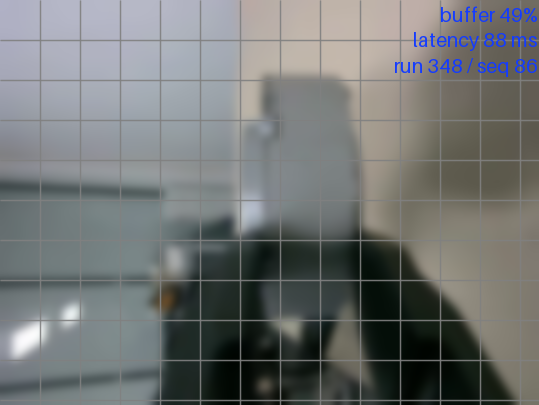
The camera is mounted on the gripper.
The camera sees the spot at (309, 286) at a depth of 9.4 cm.
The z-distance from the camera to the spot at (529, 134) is 12.9 cm.
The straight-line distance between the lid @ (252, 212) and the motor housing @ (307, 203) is 1.7 cm.
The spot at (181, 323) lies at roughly 6.4 cm from the camera.
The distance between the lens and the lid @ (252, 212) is 9.5 cm.
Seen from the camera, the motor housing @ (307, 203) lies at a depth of 8.8 cm.
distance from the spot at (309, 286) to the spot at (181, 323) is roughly 4.1 cm
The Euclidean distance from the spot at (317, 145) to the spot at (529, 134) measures 9.9 cm.
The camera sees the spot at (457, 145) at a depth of 16.2 cm.
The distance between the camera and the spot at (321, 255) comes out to 9.0 cm.
